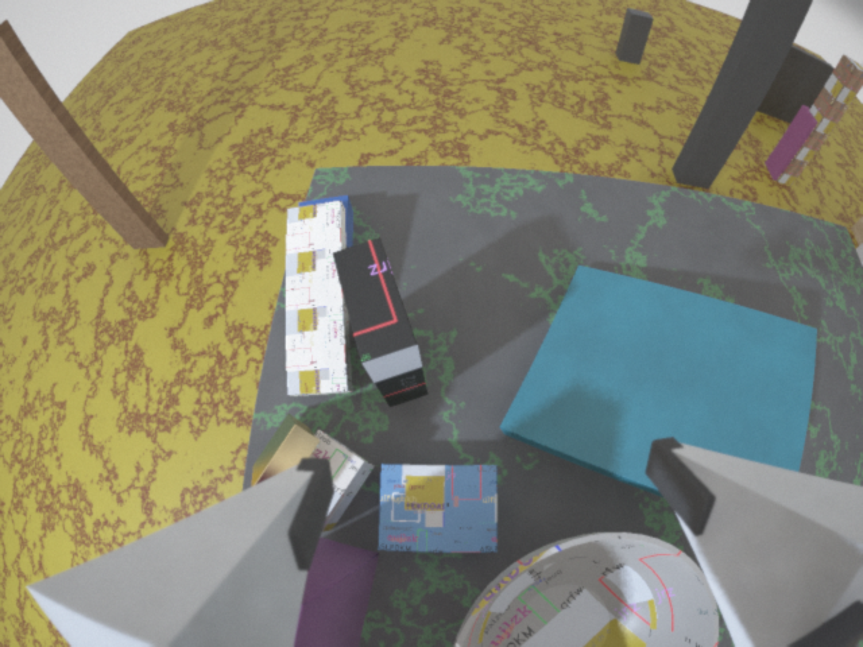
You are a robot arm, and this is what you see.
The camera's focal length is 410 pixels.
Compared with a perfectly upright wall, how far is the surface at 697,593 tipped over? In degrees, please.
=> 5
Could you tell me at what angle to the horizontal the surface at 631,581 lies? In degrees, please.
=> 50
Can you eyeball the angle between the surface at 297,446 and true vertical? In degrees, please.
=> 59
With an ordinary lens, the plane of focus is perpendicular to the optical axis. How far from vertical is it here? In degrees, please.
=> 65
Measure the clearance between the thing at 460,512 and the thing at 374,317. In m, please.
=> 0.051
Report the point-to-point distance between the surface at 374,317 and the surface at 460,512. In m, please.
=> 0.157
